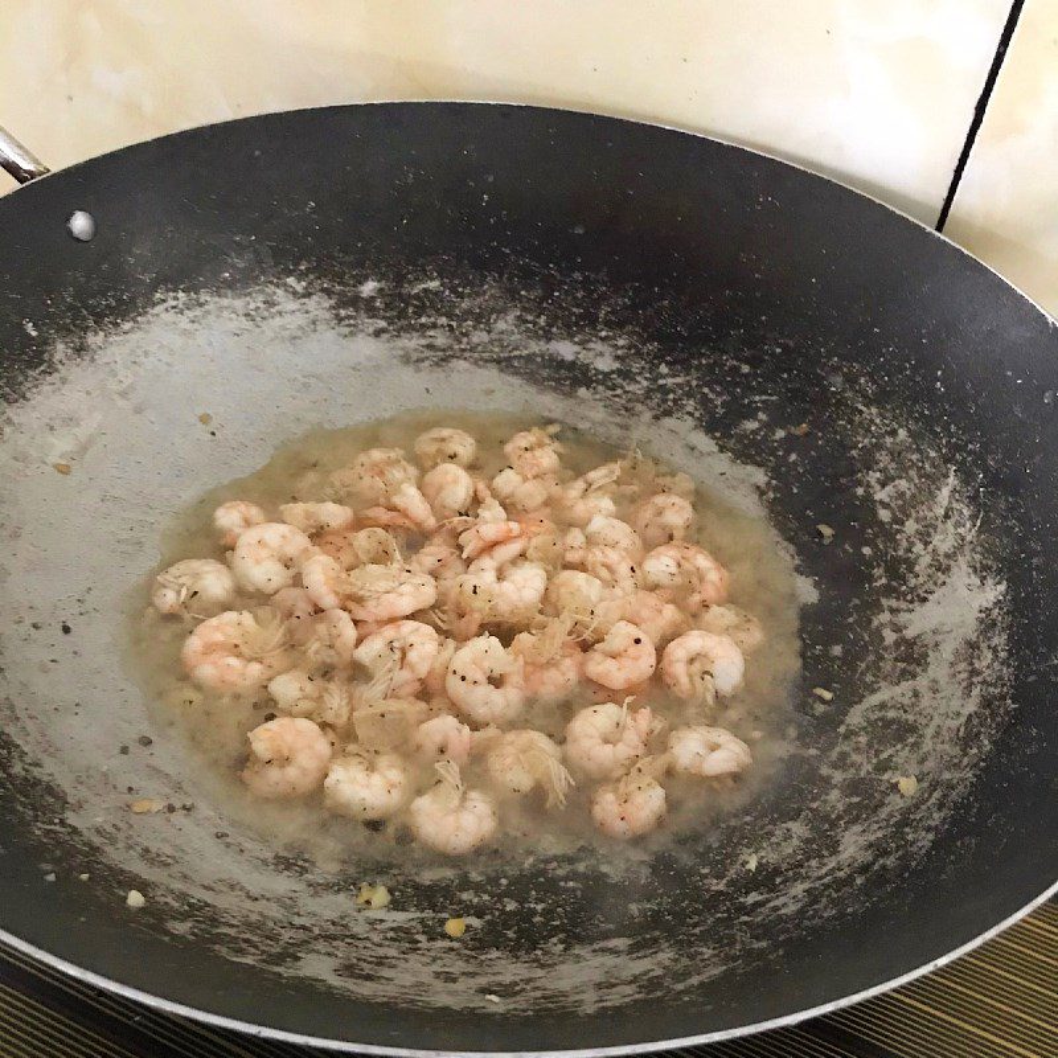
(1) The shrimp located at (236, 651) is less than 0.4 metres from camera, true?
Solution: No.
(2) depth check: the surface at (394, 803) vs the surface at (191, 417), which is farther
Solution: surface at (191, 417)
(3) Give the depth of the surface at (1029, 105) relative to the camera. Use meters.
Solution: 0.519
